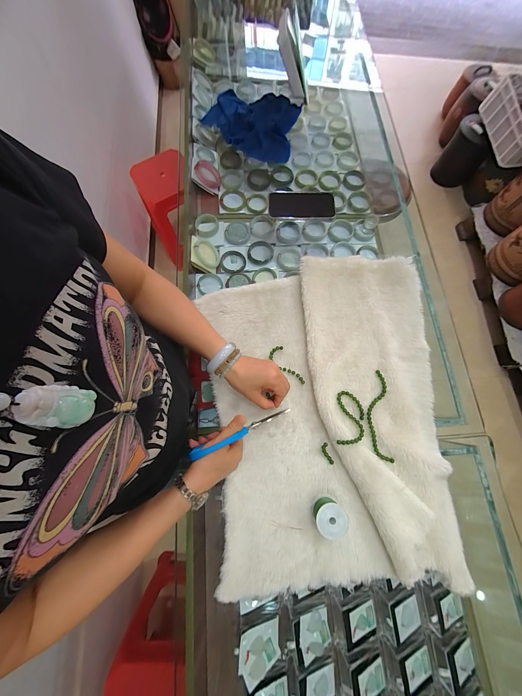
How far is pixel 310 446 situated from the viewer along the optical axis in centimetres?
44.1

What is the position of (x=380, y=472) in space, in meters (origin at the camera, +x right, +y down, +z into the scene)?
(0.203, 0.212, 0.401)

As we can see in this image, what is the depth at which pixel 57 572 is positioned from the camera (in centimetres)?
26.6

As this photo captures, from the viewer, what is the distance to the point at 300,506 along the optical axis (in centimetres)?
41.5

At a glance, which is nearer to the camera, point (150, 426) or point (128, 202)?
point (150, 426)

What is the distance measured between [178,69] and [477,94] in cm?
203.6

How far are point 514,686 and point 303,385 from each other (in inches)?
26.33

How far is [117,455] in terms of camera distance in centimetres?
21.9

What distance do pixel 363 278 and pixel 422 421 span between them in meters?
0.306

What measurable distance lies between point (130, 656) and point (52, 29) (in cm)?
237.8

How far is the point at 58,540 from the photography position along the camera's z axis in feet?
0.560

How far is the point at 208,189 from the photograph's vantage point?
2.264 ft

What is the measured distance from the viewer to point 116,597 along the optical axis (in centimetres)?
108.4

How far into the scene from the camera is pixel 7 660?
0.220m

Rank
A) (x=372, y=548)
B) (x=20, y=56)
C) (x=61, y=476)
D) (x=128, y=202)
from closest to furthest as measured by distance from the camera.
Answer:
(x=61, y=476) → (x=372, y=548) → (x=20, y=56) → (x=128, y=202)

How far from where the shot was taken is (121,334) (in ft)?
0.713

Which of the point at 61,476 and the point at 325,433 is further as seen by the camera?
the point at 325,433

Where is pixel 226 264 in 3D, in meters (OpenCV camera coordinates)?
(-0.094, -0.228, 0.643)

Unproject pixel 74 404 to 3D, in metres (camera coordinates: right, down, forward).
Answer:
(-0.139, 0.043, 0.177)

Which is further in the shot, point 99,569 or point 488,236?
point 488,236

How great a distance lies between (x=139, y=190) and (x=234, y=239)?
0.841m

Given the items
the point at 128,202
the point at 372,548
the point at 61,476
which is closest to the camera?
the point at 61,476

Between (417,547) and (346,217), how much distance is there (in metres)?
0.792
